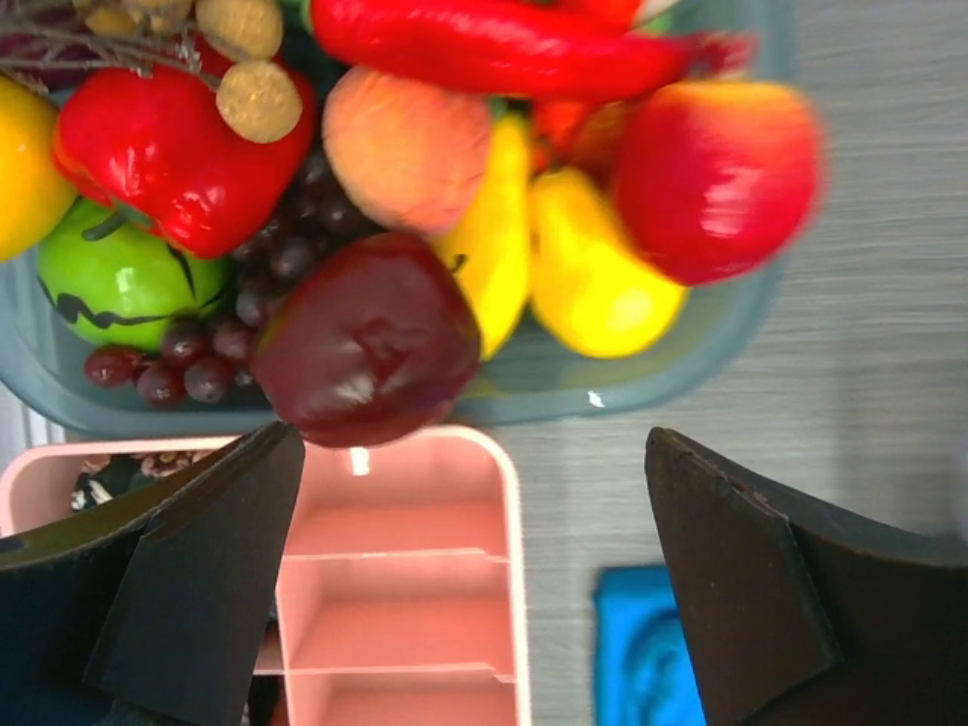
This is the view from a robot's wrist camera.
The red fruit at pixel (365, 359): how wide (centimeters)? Just about 7.9cm.
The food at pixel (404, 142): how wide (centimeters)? Just about 6.0cm.
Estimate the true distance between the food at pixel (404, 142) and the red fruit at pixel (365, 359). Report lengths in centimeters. Just about 7.6cm.
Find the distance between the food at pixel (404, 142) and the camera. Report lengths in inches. Roughly 8.1in from the viewpoint.
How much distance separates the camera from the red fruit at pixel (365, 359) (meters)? Roughly 0.206m.
